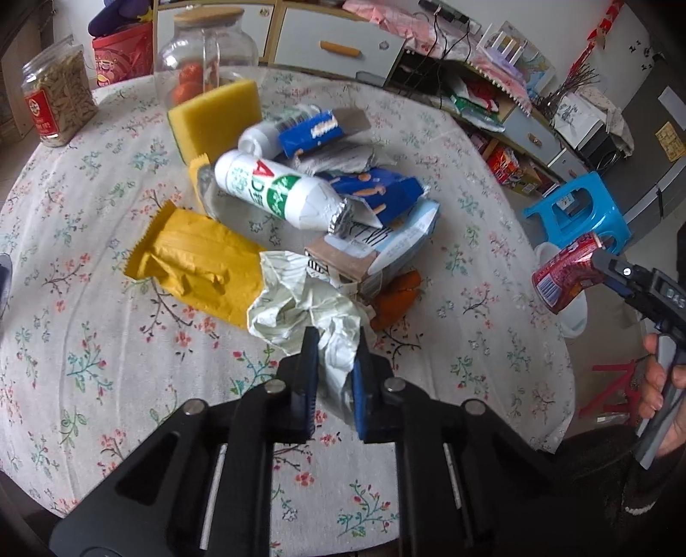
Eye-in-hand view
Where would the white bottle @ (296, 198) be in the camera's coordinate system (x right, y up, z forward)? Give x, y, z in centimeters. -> -2.3, 4.5, 16.0
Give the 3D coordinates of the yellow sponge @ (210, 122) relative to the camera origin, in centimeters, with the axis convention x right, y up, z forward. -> -10.2, 12.3, 17.8
